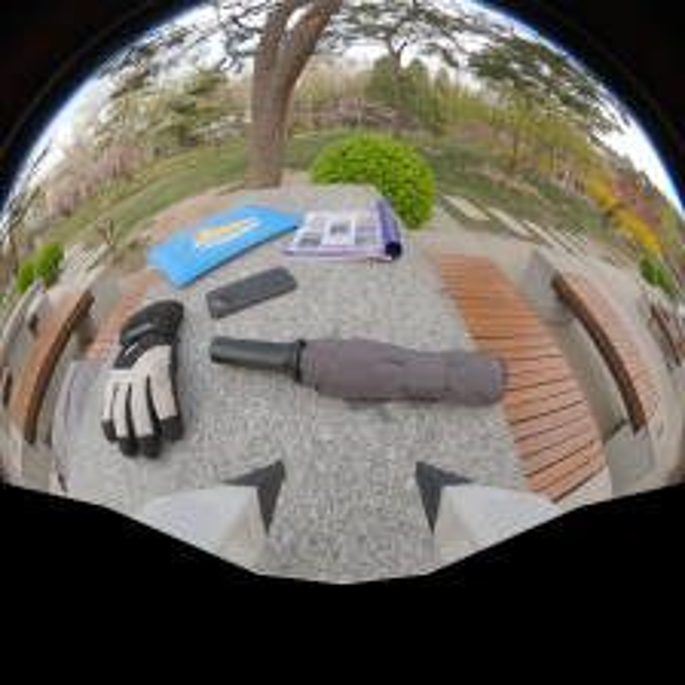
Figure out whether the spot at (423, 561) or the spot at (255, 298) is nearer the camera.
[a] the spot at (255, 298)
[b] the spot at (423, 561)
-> [b] the spot at (423, 561)
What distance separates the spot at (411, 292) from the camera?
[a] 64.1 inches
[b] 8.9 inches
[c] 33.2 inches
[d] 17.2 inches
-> [d] 17.2 inches
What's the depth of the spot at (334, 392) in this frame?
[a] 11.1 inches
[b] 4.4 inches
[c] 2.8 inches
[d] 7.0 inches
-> [a] 11.1 inches
